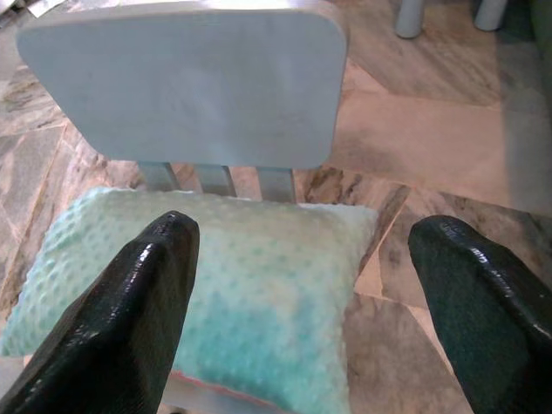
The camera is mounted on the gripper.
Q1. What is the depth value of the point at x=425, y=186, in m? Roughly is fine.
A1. 0.93 metres.

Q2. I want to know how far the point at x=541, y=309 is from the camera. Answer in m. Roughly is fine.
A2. 0.06 metres.

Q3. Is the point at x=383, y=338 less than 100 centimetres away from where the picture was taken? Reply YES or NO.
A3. YES.

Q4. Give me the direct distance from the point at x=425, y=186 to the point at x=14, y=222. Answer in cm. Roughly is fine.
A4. 124 centimetres.

